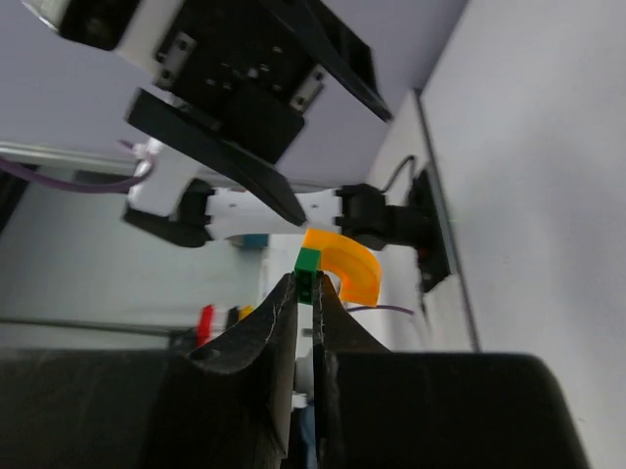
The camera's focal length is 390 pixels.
what is distance of the green brick at (309, 262) to the camera
Tell me briefly.
Answer:
Estimated at 5.4 inches.
Check which of the spot at pixel (273, 336) and the spot at pixel (223, 134) is farther from the camera. Answer in a sentence.
Answer:
The spot at pixel (223, 134) sits farther back.
nearer the camera? the spot at pixel (54, 231) or the spot at pixel (172, 206)
Tell me briefly.
Answer:
Going with the spot at pixel (172, 206).
How far from the camera would you say the spot at pixel (504, 213) is? Tell me briefly.
Answer:
Roughly 17.3 inches.
Which is the more faraway one, the spot at pixel (202, 321) or the spot at pixel (246, 122)? Answer in a sentence.
Answer:
That's the spot at pixel (202, 321).
Now find how far the spot at pixel (172, 206) is from the green brick at (309, 262). Tell me briefly.
Answer:
Roughly 16.8 inches in a straight line.
